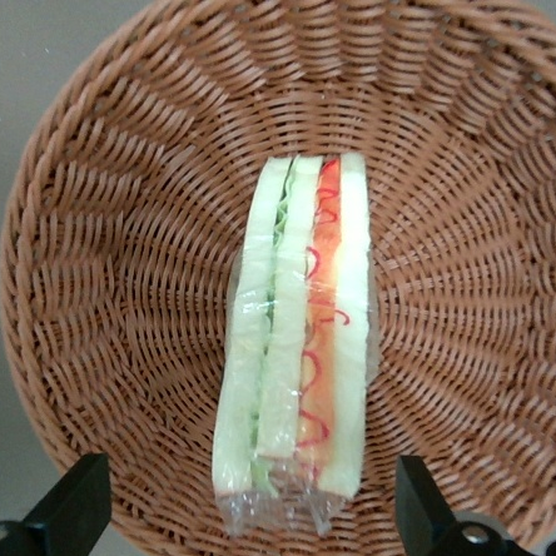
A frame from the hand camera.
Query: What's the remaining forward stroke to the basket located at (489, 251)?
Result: 0.090 m
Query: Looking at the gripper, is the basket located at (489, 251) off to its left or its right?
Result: Right
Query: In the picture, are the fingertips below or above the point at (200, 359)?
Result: Below
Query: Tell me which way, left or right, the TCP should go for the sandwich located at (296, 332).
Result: Right
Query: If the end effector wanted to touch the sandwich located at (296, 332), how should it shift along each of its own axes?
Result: Right: 0.013 m, up: 0.042 m, forward: 0.011 m
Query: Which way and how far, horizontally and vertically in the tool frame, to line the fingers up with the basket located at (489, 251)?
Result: Right: 0.111 m, up: 0.066 m
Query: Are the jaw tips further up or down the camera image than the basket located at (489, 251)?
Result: Down
